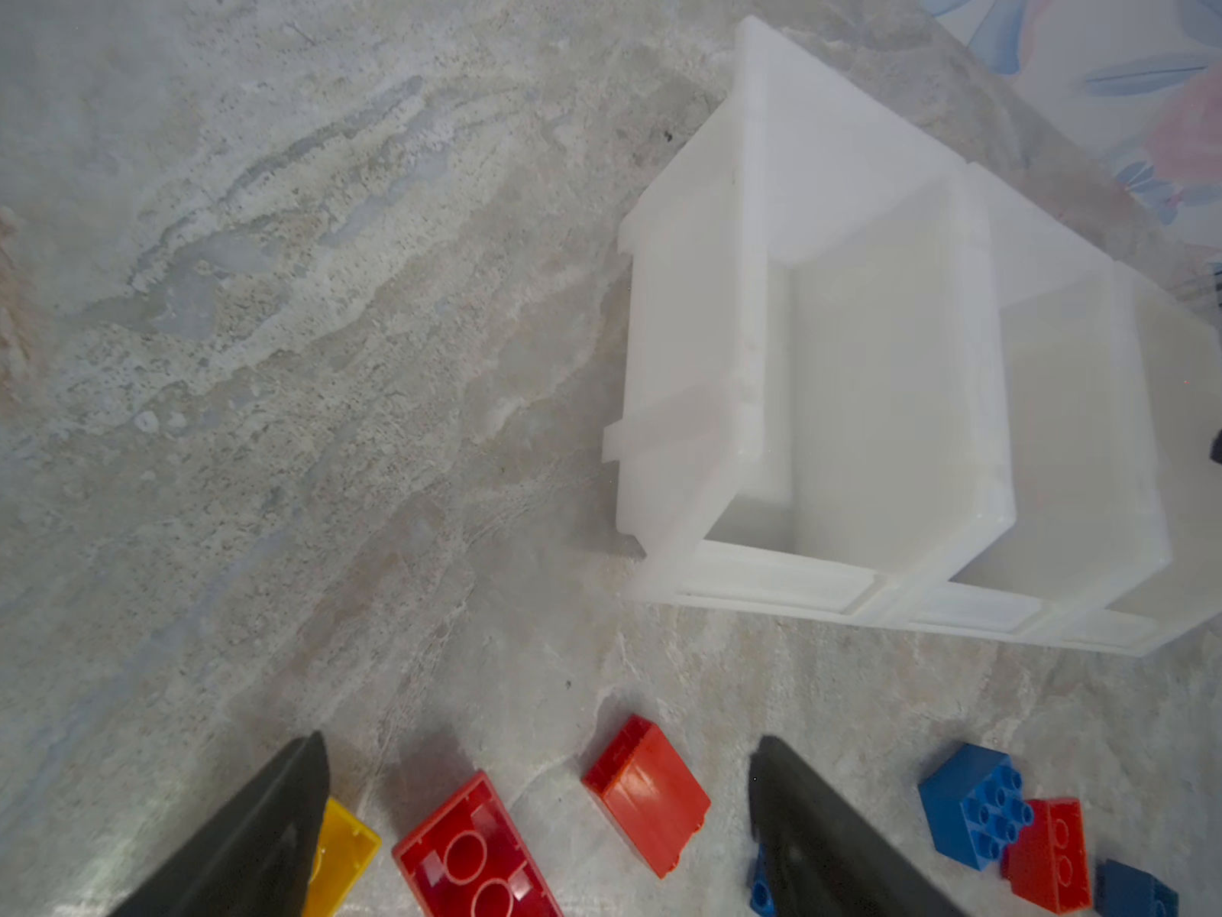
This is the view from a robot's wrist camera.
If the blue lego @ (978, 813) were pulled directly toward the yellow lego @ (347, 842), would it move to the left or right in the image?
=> left
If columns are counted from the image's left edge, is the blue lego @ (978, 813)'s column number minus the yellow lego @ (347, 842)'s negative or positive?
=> positive
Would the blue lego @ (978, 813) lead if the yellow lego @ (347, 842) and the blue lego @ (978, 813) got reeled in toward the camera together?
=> no
